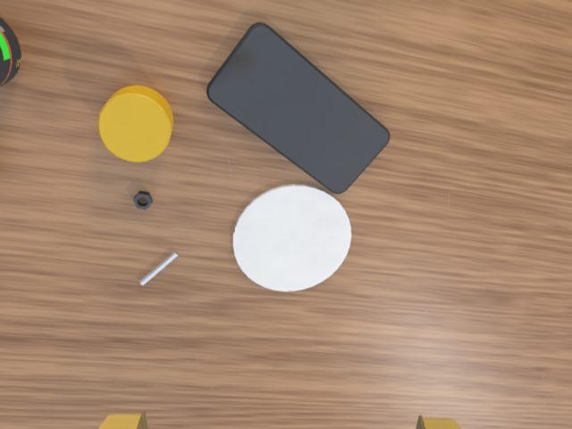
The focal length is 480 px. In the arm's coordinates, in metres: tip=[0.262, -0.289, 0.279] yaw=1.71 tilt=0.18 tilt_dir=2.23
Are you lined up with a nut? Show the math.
Nut: pixel (140, 204)
Where the gripper would land: (228, 114)
Error right in the picture ≈ -0.073 m
Error up in the picture ≈ -0.070 m
Picture right, in the arm's axes = (cos(yaw), sin(yaw)) = (cos(1.71), sin(1.71)) = (-0.139, 0.990)
Picture up, in the arm's axes = (-sin(yaw), cos(yaw)) = (-0.990, -0.139)
Move = error right × picture right + error up × picture up = -0.073 × (-0.139, 0.990) + (-0.070) × (-0.990, -0.139) = (0.079, -0.063) m
Target = tip + move = (0.262, -0.289) + (0.079, -0.063) = (0.341, -0.352) m
Length of the move = √(0.079² + (-0.063)²) = 0.101 m
Lined up (within 0.02 m)? 0.101 ≥ 0.02, so no
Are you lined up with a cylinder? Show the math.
Cylinder: pixel (136, 123)
Where the gripper would land: (228, 114)
Error right in the picture ≈ -0.064 m
Error up in the picture ≈ 0.003 m
Picture right, in the arm's axes = (cos(yaw), sin(yaw)) = (cos(1.71), sin(1.71)) = (-0.139, 0.990)
Picture up, in the arm's axes = (-sin(yaw), cos(yaw)) = (-0.990, -0.139)
Move = error right × picture right + error up × picture up = -0.064 × (-0.139, 0.990) + 0.003 × (-0.990, -0.139) = (0.006, -0.064) m
Target = tip + move = (0.262, -0.289) + (0.006, -0.064) = (0.268, -0.353) m
Length of the move = √(0.006² + (-0.064)²) = 0.064 m
Lined up (within 0.02 m)? 0.064 ≥ 0.02, so no
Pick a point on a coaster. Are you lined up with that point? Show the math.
Coaster: pixel (291, 238)
Where the gripper would land: (228, 114)
Error right in the picture ≈ 0.050 m
Error up in the picture ≈ -0.110 m
Picture right, in the arm's axes = (cos(yaw), sin(yaw)) = (cos(1.71), sin(1.71)) = (-0.139, 0.990)
Picture up, in the arm's axes = (-sin(yaw), cos(yaw)) = (-0.990, -0.139)
Move = error right × picture right + error up × picture up = 0.050 × (-0.139, 0.990) + (-0.110) × (-0.990, -0.139) = (0.102, 0.065) m
Target = tip + move = (0.262, -0.289) + (0.102, 0.065) = (0.364, -0.224) m
Length of the move = √(0.102² + 0.065²) = 0.121 m
Lined up (within 0.02 m)? 0.121 ≥ 0.02, so no
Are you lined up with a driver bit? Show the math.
Driver bit: pixel (159, 268)
Where the gripper would land: (228, 114)
Error right in the picture ≈ -0.065 m
Error up in the picture ≈ -0.131 m
Picture right, in the arm's axes = (cos(yaw), sin(yaw)) = (cos(1.71), sin(1.71)) = (-0.139, 0.990)
Picture up, in the arm's axes = (-sin(yaw), cos(yaw)) = (-0.990, -0.139)
Move = error right × picture right + error up × picture up = -0.065 × (-0.139, 0.990) + (-0.131) × (-0.990, -0.139) = (0.139, -0.046) m
Target = tip + move = (0.262, -0.289) + (0.139, -0.046) = (0.401, -0.335) m
Length of the move = √(0.139² + (-0.046)²) = 0.146 m
Lined up (within 0.02 m)? 0.146 ≥ 0.02, so no
